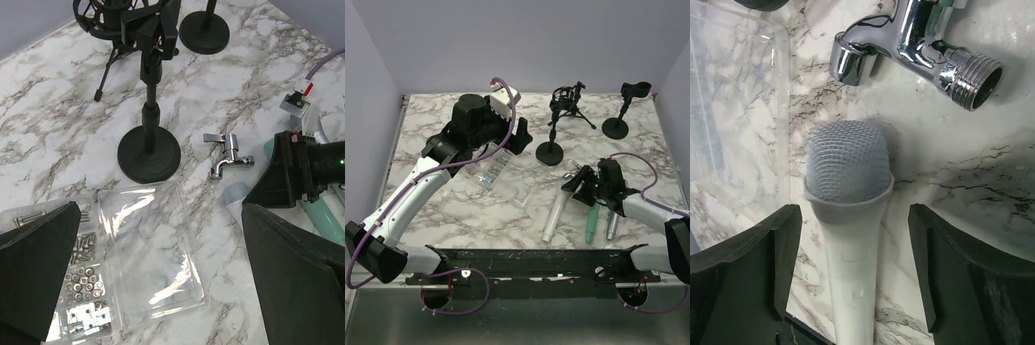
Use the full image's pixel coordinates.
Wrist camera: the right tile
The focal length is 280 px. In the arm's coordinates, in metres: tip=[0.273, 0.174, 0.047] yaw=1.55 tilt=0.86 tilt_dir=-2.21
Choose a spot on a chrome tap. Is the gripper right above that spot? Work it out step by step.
Chrome tap: pixel (911, 43)
Spot straight below the gripper: (855, 211)
Gap right in the image: about 0.023 m
Gap up in the image: about 0.080 m
Image right, in the arm's axes = (cos(yaw), sin(yaw)) = (cos(1.55), sin(1.55)) = (0.021, 1.000)
Image up, in the arm's axes = (-sin(yaw), cos(yaw)) = (-1.000, 0.021)
Move = gap right * image right + gap up * image up = 0.023 * (0.021, 1.000) + 0.080 * (-1.000, 0.021) = (-0.080, 0.025) m
Goal = tip + move = (0.273, 0.174) + (-0.080, 0.025) = (0.193, 0.199) m
Distance to move = sqrt((-0.080)^2 + 0.025^2) = 0.084 m
Lined up (within 0.02 m)? 0.084 >= 0.02, so no
